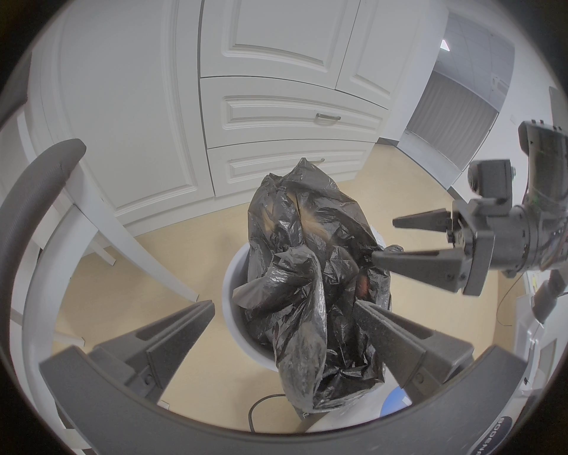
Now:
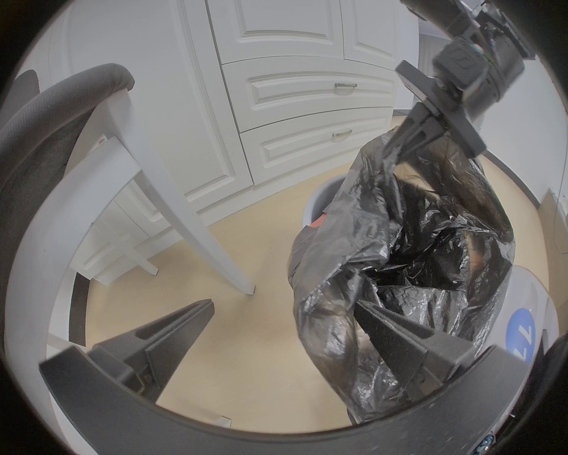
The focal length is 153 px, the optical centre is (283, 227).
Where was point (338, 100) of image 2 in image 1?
[316, 130]
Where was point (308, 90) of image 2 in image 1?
[286, 116]
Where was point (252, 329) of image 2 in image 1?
hidden
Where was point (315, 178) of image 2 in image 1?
hidden
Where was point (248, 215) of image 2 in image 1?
[206, 223]
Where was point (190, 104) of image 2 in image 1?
[162, 114]
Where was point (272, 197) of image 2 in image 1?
[232, 208]
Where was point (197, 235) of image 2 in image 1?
[145, 265]
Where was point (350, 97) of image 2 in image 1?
[330, 128]
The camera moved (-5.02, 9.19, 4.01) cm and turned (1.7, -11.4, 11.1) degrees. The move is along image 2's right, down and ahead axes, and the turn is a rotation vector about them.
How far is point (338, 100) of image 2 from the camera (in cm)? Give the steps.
Match in image 1: (316, 130)
Lens distortion: too large to triangulate
Depth by eye ≈ 42.5 cm
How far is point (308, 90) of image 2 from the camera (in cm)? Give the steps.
Match in image 1: (286, 116)
Lens distortion: too large to triangulate
Depth by eye ≈ 36.3 cm
